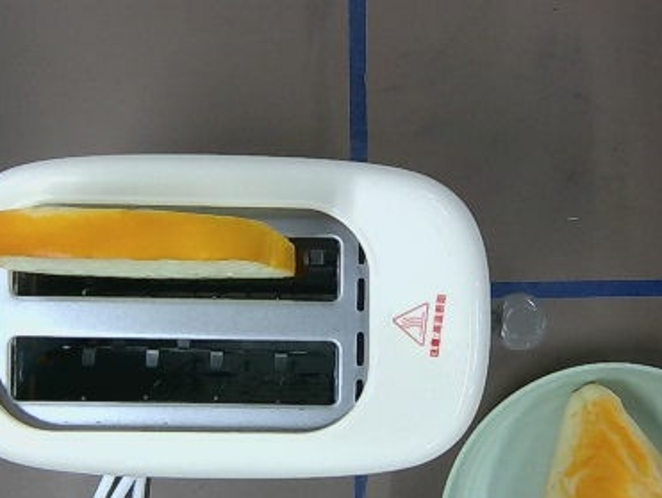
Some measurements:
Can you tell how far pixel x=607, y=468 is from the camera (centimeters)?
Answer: Maybe 45 centimeters.
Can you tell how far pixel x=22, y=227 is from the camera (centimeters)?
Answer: Maybe 26 centimeters.
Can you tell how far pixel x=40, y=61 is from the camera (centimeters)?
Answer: Maybe 49 centimeters.
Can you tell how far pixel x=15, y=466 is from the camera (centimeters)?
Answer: Maybe 50 centimeters.
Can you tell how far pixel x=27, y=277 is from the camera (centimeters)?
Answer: Maybe 34 centimeters.
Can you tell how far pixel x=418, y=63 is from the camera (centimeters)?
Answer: Maybe 48 centimeters.
